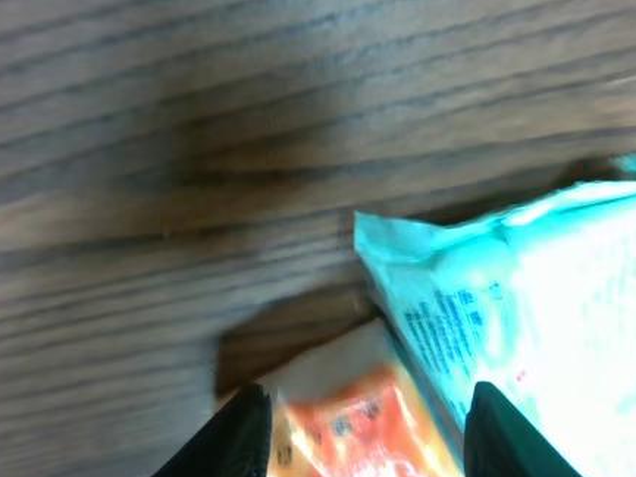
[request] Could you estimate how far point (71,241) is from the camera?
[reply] Roughly 11.7 cm.
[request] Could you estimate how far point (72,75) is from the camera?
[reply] Roughly 10.7 cm.
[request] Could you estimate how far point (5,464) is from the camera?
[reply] Roughly 13.3 cm.
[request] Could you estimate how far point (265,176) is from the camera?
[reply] Roughly 11.7 cm.
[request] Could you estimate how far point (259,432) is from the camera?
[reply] Roughly 8.9 cm.
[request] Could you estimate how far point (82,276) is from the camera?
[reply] Roughly 12.0 cm.
